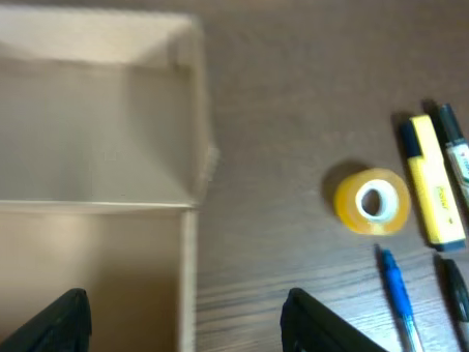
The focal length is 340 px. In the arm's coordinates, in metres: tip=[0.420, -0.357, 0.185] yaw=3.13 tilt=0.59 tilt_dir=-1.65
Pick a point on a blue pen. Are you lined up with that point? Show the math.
Blue pen: at (413, 351)
Where the gripper would land: (184, 269)
Error right in the picture ≈ 0.196 m
Error up in the picture ≈ -0.080 m
Picture right, in the arm's axes = (cos(yaw), sin(yaw)) = (cos(3.13), sin(3.13)) = (-1.000, 0.012)
Picture up, in the arm's axes = (-sin(yaw), cos(yaw)) = (-0.012, -1.000)
Move = error right · picture right + error up · picture up = 0.196 · (-1.000, 0.012) + (-0.080) · (-0.012, -1.000) = (-0.195, 0.082) m
New position = tip + move = (0.420, -0.357) + (-0.195, 0.082) = (0.225, -0.275) m
Distance to move = √((-0.195)² + 0.082²) = 0.212 m
Lined up (within 0.02 m)? 0.212 ≥ 0.02, so no
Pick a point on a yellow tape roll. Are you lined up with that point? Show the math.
Yellow tape roll: at (379, 180)
Where the gripper would land: (184, 269)
Error right in the picture ≈ 0.162 m
Error up in the picture ≈ 0.063 m
Picture right, in the arm's axes = (cos(yaw), sin(yaw)) = (cos(3.13), sin(3.13)) = (-1.000, 0.012)
Picture up, in the arm's axes = (-sin(yaw), cos(yaw)) = (-0.012, -1.000)
Move = error right · picture right + error up · picture up = 0.162 · (-1.000, 0.012) + 0.063 · (-0.012, -1.000) = (-0.163, -0.061) m
New position = tip + move = (0.420, -0.357) + (-0.163, -0.061) = (0.257, -0.418) m
Distance to move = √((-0.163)² + (-0.061)²) = 0.174 m
Lined up (within 0.02 m)? 0.174 ≥ 0.02, so no
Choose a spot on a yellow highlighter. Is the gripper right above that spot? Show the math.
Yellow highlighter: at (445, 232)
Where the gripper would land: (184, 269)
Error right in the picture ≈ 0.221 m
Error up in the picture ≈ 0.021 m
Picture right, in the arm's axes = (cos(yaw), sin(yaw)) = (cos(3.13), sin(3.13)) = (-1.000, 0.012)
Picture up, in the arm's axes = (-sin(yaw), cos(yaw)) = (-0.012, -1.000)
Move = error right · picture right + error up · picture up = 0.221 · (-1.000, 0.012) + 0.021 · (-0.012, -1.000) = (-0.221, -0.018) m
New position = tip + move = (0.420, -0.357) + (-0.221, -0.018) = (0.199, -0.375) m
Distance to move = √((-0.221)² + (-0.018)²) = 0.222 m
Lined up (within 0.02 m)? 0.222 ≥ 0.02, so no
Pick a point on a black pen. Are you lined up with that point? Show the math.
Black pen: at (457, 289)
Where the gripper would land: (184, 269)
Error right in the picture ≈ 0.230 m
Error up in the picture ≈ -0.027 m
Picture right, in the arm's axes = (cos(yaw), sin(yaw)) = (cos(3.13), sin(3.13)) = (-1.000, 0.012)
Picture up, in the arm's axes = (-sin(yaw), cos(yaw)) = (-0.012, -1.000)
Move = error right · picture right + error up · picture up = 0.230 · (-1.000, 0.012) + (-0.027) · (-0.012, -1.000) = (-0.230, 0.030) m
New position = tip + move = (0.420, -0.357) + (-0.230, 0.030) = (0.190, -0.327) m
Distance to move = √((-0.230)² + 0.030²) = 0.232 m
Lined up (within 0.02 m)? 0.232 ≥ 0.02, so no
